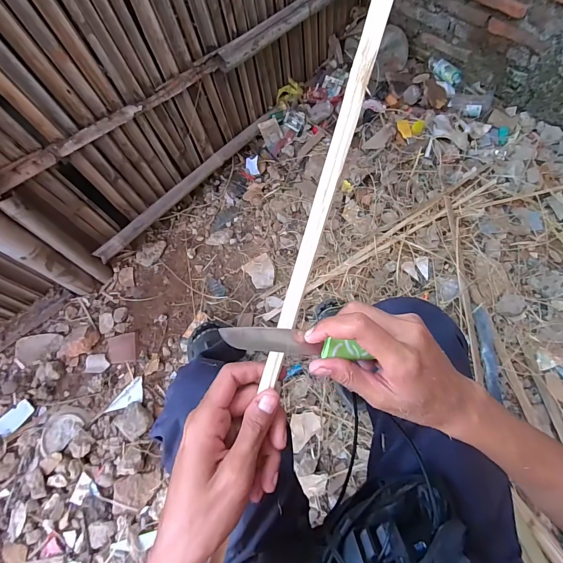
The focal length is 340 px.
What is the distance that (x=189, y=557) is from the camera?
0.835ft

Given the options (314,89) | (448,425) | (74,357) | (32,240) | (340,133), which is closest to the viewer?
(340,133)

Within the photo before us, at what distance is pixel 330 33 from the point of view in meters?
1.308

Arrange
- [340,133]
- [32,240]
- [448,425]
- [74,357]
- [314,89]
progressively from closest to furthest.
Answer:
1. [340,133]
2. [448,425]
3. [32,240]
4. [74,357]
5. [314,89]

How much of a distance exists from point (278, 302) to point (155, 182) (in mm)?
568

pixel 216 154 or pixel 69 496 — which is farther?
pixel 216 154

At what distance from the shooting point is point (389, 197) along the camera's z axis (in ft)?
3.649

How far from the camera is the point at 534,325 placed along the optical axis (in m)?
0.954

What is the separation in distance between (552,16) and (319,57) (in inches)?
31.73

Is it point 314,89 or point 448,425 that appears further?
point 314,89

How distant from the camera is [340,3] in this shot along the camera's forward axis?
4.088 feet

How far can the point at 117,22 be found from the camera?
769 millimetres

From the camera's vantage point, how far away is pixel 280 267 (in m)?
1.104

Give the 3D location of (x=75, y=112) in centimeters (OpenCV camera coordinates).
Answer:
(-50.0, -41.9, 83.4)

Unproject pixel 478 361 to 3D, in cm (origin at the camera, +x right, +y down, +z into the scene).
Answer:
(54.2, 21.4, 92.1)

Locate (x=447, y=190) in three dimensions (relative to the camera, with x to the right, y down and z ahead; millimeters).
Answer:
(563, -310, 1094)

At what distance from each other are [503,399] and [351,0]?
154.8 centimetres

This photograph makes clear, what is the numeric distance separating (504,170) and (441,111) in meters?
0.348

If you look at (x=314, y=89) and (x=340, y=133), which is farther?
(x=314, y=89)

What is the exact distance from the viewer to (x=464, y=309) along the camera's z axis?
0.979 metres

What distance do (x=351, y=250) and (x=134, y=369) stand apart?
740mm

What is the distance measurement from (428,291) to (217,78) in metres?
0.941

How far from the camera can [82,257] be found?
3.520ft
